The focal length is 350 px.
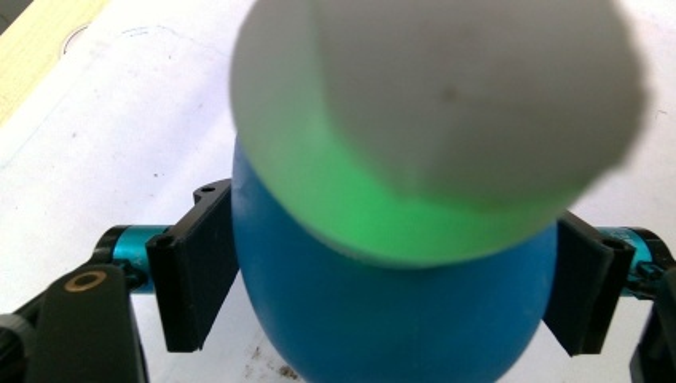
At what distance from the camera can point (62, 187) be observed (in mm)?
232

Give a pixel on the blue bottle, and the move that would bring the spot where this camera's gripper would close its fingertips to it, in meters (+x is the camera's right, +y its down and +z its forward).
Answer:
[383, 311], offset (-0.001, 0.016, -0.045)

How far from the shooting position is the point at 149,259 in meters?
0.072

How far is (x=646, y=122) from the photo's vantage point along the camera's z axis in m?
0.229

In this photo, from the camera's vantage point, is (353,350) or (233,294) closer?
(353,350)

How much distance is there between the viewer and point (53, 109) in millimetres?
251

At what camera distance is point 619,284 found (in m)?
0.073

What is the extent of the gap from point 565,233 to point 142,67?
28.6 cm

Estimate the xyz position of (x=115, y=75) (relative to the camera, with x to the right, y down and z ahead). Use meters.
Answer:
(-0.167, -0.087, 0.257)

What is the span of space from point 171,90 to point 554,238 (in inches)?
10.10

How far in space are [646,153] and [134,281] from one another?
289 mm

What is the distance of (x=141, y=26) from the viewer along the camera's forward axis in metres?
0.270

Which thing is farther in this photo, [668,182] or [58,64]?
[58,64]

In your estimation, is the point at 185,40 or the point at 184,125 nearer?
the point at 184,125

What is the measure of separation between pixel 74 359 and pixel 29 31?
37.9 centimetres

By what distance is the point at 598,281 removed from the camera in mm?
73

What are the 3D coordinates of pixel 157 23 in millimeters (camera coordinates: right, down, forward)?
(-143, -133, 270)

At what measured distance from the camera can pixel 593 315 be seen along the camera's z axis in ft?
0.246
